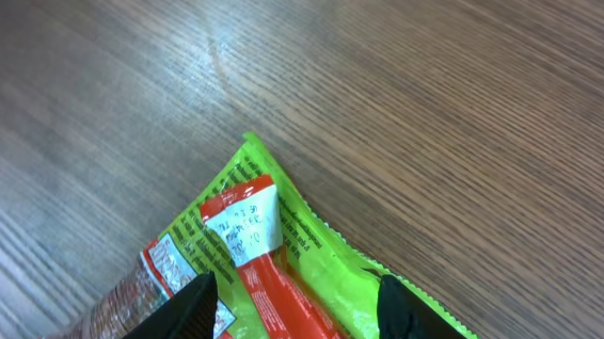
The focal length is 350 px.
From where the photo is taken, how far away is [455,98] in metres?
0.168

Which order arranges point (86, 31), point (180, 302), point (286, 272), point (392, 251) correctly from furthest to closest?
1. point (86, 31)
2. point (392, 251)
3. point (286, 272)
4. point (180, 302)

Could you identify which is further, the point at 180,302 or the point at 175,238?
the point at 175,238

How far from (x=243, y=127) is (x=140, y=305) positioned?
0.304ft

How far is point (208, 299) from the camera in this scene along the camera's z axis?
88mm

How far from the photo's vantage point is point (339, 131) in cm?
17.1

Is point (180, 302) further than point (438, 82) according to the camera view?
No

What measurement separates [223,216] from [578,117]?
0.554 ft

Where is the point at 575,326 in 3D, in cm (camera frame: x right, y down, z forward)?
(11.9, 6.8, 15.2)

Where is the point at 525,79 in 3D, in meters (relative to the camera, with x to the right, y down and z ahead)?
(0.108, -0.044, 0.167)

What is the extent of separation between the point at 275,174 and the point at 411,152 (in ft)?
0.216

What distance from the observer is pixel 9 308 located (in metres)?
0.173

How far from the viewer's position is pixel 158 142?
0.177 m

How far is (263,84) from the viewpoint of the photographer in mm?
177

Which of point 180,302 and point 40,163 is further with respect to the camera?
point 40,163

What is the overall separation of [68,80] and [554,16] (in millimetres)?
254

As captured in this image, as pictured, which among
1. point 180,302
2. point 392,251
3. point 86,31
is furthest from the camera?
point 86,31

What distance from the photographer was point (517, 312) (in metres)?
0.154

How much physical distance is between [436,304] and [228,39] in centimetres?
16.4

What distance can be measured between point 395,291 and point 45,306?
0.181 meters

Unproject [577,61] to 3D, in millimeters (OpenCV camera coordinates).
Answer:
(132, -52, 166)

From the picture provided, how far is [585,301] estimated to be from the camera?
0.501 ft

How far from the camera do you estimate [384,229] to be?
163mm
